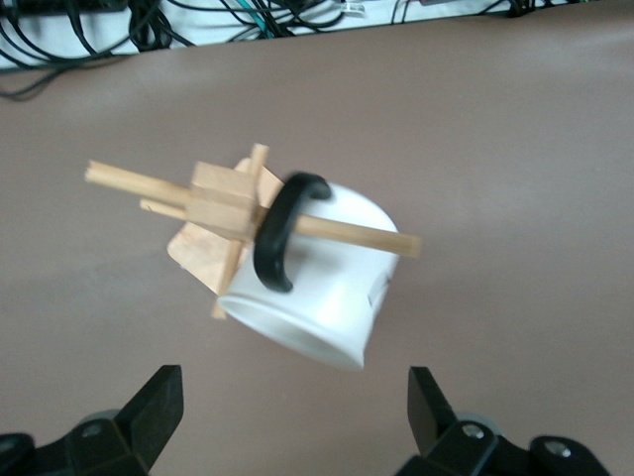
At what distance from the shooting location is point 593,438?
536 mm

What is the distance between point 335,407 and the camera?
497mm

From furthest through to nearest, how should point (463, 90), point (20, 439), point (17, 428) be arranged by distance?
1. point (463, 90)
2. point (17, 428)
3. point (20, 439)

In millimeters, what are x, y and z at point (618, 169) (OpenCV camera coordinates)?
(443, -108, 565)

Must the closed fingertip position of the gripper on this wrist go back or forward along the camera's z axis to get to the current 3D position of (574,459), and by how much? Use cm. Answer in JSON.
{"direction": "back", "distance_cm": 7.3}

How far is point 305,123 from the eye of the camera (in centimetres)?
51.4

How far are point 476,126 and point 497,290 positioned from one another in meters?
0.232

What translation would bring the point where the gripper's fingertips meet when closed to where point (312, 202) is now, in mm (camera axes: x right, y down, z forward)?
(6, -83, 41)

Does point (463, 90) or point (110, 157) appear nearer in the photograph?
point (110, 157)

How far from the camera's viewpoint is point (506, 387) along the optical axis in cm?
52.5

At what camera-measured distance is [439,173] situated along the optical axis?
1.746 ft

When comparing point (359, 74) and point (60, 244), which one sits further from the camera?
point (359, 74)

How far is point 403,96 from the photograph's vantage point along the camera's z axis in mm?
533

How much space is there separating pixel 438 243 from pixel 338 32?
323mm

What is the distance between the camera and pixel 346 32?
0.529m

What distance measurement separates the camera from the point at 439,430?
4.45 inches

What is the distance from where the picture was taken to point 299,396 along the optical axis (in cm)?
49.3

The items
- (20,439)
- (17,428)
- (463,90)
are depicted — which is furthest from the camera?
(463,90)

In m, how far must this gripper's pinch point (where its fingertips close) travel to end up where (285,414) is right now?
0.363

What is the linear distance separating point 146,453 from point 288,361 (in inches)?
15.07

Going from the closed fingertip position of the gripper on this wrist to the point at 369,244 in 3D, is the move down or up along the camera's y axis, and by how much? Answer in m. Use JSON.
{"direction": "up", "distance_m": 0.061}

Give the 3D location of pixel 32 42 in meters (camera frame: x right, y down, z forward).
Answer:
(-0.364, -0.253, 0.483)

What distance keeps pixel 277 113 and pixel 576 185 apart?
441 mm

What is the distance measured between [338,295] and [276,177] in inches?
12.76

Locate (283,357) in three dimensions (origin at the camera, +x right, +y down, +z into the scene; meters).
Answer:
(-0.047, 0.148, 0.493)

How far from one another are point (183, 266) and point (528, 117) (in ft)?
1.716

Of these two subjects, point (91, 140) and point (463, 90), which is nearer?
point (91, 140)
